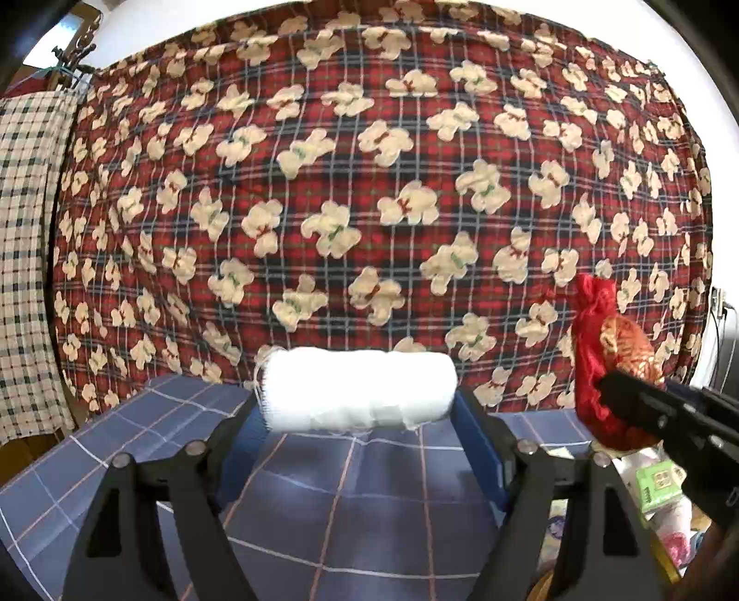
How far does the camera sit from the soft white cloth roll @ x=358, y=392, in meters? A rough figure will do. approximately 0.10 m
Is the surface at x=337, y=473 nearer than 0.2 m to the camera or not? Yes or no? no
